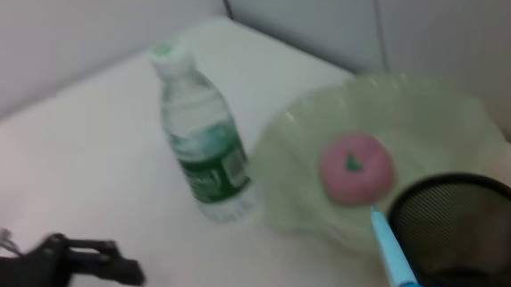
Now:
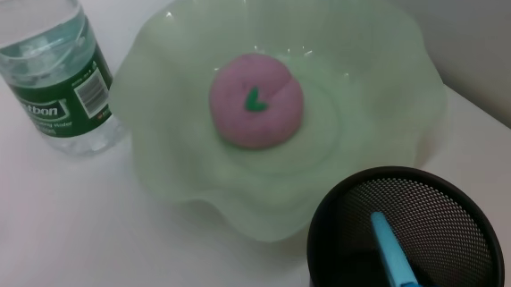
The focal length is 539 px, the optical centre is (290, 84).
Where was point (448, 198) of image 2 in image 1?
[493, 192]
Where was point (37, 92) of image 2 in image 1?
[197, 164]
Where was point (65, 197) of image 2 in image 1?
[218, 251]
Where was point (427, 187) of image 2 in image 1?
[477, 187]
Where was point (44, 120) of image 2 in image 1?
[201, 187]
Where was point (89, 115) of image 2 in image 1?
[233, 183]
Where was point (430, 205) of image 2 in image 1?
[483, 203]
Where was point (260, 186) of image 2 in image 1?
[363, 232]
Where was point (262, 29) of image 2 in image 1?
[356, 119]
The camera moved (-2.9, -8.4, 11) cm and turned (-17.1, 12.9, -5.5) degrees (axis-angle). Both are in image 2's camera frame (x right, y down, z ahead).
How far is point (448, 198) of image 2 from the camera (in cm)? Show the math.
Match in image 1: (493, 192)
Lens distortion: small
Without the rotation = (493, 192) rotated by (17.1, -12.9, 5.5) degrees = (357, 40)
Shift in y = 40 − 198 = -158 px
Pixels from centre = 40 − 84 = -44 px
Depth = (focal length × move down − pixels from centre × move ahead) ÷ shift = (539 × (-8.4) − (-44) × 11) ÷ (-158) = (-4527.6 − (-484)) ÷ (-158) = -4043.6 ÷ (-158) = 25.6 cm
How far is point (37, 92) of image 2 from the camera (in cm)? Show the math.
Match in image 1: (197, 164)
Lens distortion: small
Without the rotation = (197, 164) rotated by (17.1, -12.9, 5.5) degrees = (64, -15)
Shift in y = -15 − 92 = -107 px
Pixels from centre = -15 − 84 = -99 px
Depth = (focal length × move down − pixels from centre × move ahead) ÷ shift = (539 × (-8.4) − (-99) × 11) ÷ (-107) = (-4527.6 − (-1089)) ÷ (-107) = -3438.6 ÷ (-107) = 32.1 cm
